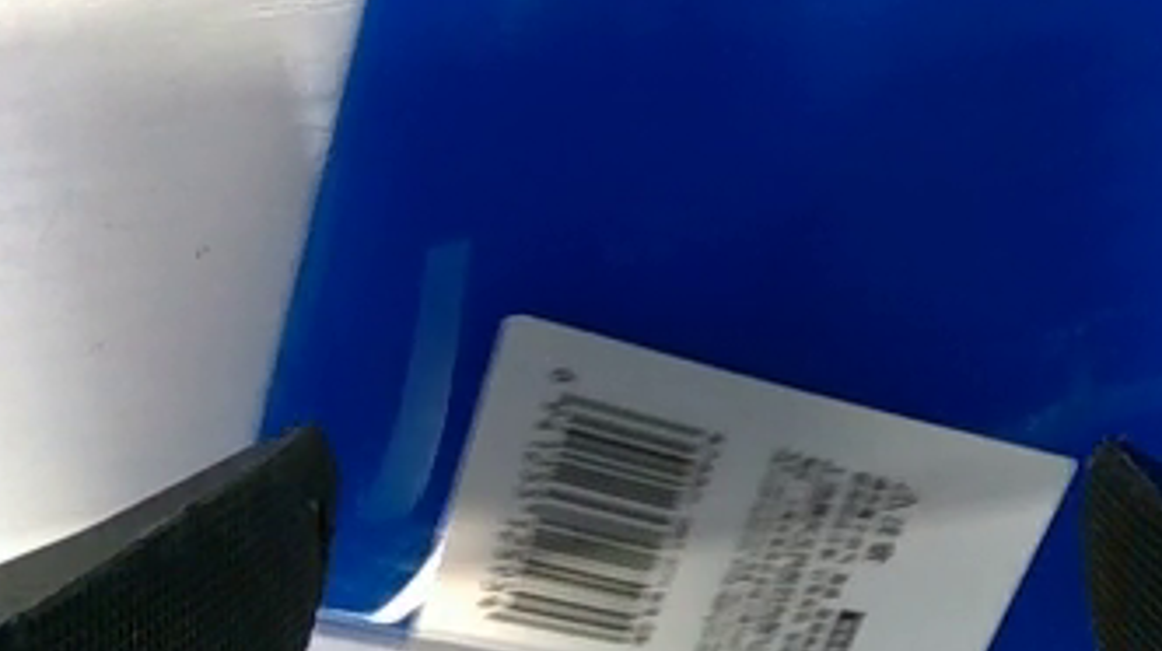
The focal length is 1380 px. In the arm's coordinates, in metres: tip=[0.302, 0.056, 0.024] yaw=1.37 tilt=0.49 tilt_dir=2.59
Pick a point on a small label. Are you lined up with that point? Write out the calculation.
Small label: pixel (666, 523)
Where the gripper would land: (677, 386)
Gap right in the picture ≈ -0.001 m
Gap up in the picture ≈ -0.020 m
Picture right, in the arm's axes = (cos(yaw), sin(yaw)) = (cos(1.37), sin(1.37)) = (0.199, 0.980)
Picture up, in the arm's axes = (-sin(yaw), cos(yaw)) = (-0.980, 0.199)
Move = gap right * picture right + gap up * picture up = -0.001 * (0.199, 0.980) + (-0.020) * (-0.980, 0.199) = (0.019, -0.005) m
Target = tip + move = (0.302, 0.056) + (0.019, -0.005) = (0.321, 0.051) m
Length of the move = sqrt(0.019^2 + (-0.005)^2) = 0.01965 m
Lined up (within 0.02 m)? 0.01965 < 0.02, so yes
